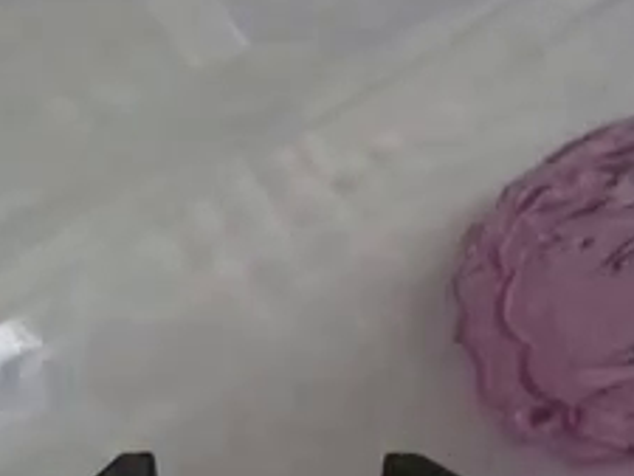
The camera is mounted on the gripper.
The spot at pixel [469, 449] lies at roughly 21 cm from the camera.
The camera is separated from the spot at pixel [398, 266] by 22 cm.
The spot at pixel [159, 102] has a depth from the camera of 21 cm.
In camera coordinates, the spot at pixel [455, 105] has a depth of 24 cm.
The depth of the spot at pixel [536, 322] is 21 cm.
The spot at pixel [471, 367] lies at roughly 22 cm from the camera.
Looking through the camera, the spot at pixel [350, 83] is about 23 cm away.
